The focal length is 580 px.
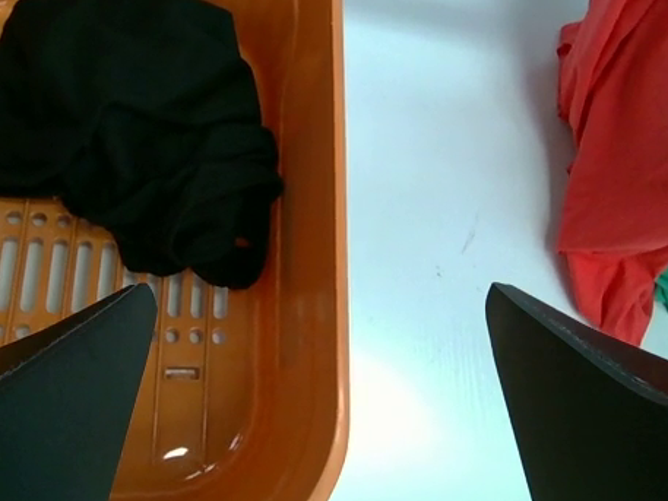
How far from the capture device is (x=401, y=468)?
0.442 meters

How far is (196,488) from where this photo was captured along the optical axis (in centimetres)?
37.3

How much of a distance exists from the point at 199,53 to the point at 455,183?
0.259 meters

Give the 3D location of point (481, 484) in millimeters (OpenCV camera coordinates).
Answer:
(116, 183, 457)

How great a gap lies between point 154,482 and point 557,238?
0.386 metres

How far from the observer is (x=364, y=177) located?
0.493 meters

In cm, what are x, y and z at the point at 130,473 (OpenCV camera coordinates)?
(-13.0, 14.3, 36.9)

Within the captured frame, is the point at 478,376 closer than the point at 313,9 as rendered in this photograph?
No

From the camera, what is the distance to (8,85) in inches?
13.66

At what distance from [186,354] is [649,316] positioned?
16.11 inches

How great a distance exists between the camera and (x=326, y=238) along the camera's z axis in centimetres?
30.4

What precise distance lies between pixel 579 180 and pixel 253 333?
1.048 ft

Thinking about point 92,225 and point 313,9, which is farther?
point 92,225

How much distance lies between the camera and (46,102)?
0.330m

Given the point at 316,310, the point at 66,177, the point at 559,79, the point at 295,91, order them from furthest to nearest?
1. the point at 559,79
2. the point at 295,91
3. the point at 66,177
4. the point at 316,310

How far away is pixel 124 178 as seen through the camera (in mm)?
343

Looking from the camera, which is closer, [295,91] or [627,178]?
[295,91]

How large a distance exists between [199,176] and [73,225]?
0.356 ft

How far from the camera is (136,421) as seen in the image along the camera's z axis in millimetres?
378

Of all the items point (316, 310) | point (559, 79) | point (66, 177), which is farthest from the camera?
point (559, 79)

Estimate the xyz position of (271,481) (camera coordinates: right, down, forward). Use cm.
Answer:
(-3.4, 12.3, 30.9)

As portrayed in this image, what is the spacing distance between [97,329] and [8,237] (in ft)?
1.056

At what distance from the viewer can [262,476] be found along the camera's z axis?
12.93 inches
